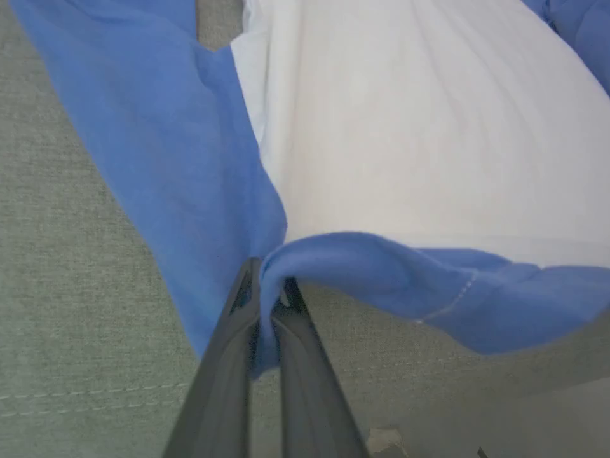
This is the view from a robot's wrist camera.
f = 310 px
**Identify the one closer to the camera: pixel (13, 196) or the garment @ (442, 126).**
Comparing how far pixel (13, 196) and the garment @ (442, 126) are from the camera, the nearer is pixel (13, 196).

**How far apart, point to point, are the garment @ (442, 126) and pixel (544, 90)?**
The actual distance between the garment @ (442, 126) and pixel (544, 90) is close to 13.1 centimeters.

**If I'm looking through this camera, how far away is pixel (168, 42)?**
Pixel (168, 42) appears at a camera distance of 14.7 centimeters.

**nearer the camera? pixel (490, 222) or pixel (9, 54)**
Of pixel (9, 54) and pixel (490, 222), the one nearer the lens is pixel (9, 54).

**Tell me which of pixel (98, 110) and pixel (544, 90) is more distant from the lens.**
Checking pixel (98, 110) against pixel (544, 90), the farther from the camera turns out to be pixel (544, 90).

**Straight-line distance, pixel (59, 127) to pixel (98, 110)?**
The actual distance between pixel (59, 127) and pixel (98, 110) is close to 1.9 centimeters.

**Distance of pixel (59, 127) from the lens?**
Measured from the camera, pixel (59, 127) is 11.9 centimeters away.

